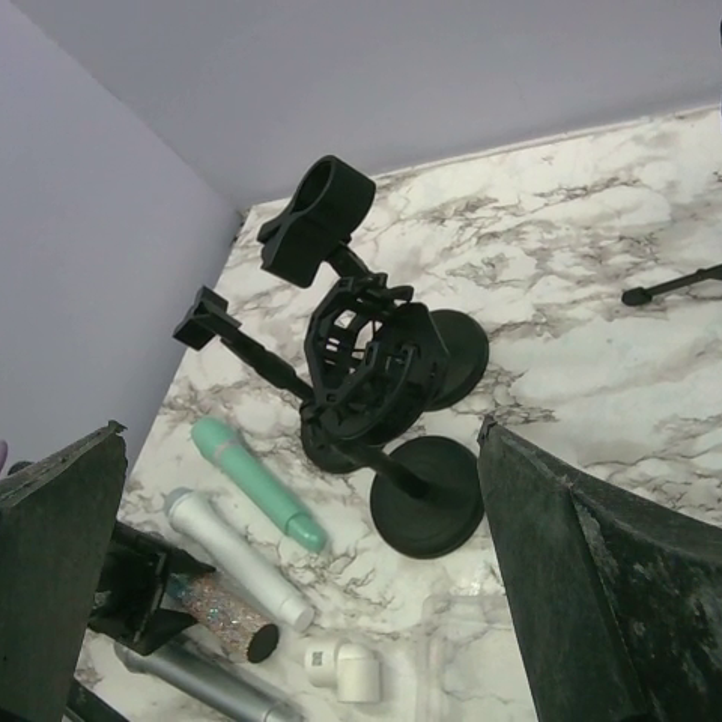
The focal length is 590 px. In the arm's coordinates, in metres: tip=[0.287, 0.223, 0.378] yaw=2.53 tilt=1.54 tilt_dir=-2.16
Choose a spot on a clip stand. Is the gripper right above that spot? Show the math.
Clip stand: at (309, 236)
Going straight down, the gripper lands at: (626, 669)
Offset right in the image ≈ -0.092 m
Offset up in the image ≈ 0.265 m
Image right, in the arm's axes = (cos(yaw), sin(yaw)) = (cos(2.53), sin(2.53)) = (-0.819, 0.574)
Image up, in the arm's axes = (-sin(yaw), cos(yaw)) = (-0.574, -0.819)
Move = offset right · image right + offset up · image up = -0.092 · (-0.819, 0.574) + 0.265 · (-0.574, -0.819) = (-0.077, -0.270) m
New position = tip + move = (0.287, 0.223) + (-0.077, -0.270) = (0.210, -0.047) m
Distance to move = √((-0.077)² + (-0.270)²) = 0.281 m
Lined up (within 0.02 m)? 0.281 ≥ 0.02, so no
